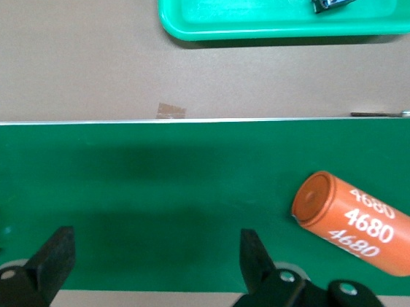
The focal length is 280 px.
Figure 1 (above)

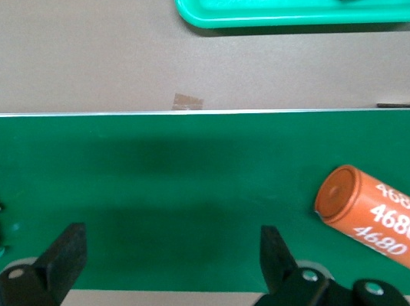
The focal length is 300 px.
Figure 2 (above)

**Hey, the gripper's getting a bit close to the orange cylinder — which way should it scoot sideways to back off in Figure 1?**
left

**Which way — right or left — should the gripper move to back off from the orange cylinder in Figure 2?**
left

